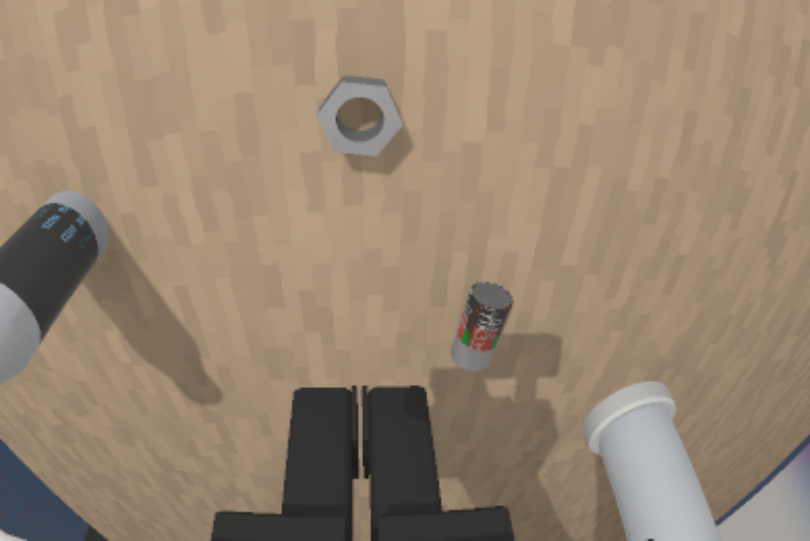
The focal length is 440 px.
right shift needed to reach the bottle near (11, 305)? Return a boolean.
False
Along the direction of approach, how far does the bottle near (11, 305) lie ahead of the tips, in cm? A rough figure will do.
5 cm
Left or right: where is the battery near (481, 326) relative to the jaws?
Right
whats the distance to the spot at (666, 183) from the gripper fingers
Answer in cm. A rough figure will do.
22 cm
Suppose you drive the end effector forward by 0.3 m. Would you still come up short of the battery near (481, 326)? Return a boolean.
False
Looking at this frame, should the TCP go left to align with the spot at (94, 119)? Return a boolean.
True
